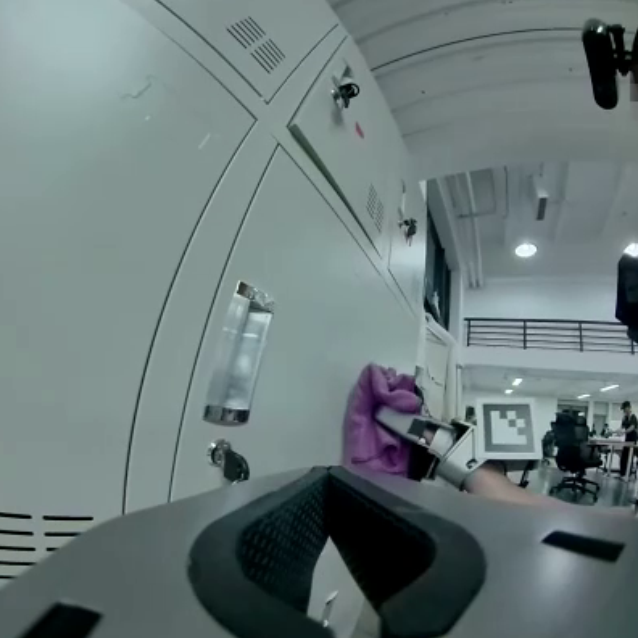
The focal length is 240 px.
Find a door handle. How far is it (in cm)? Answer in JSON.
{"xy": [231, 356], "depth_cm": 17.6}
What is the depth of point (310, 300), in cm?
25.3
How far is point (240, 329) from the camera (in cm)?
18.2
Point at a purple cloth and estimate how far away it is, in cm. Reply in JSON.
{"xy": [363, 430], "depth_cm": 29.6}
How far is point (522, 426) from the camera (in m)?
0.197
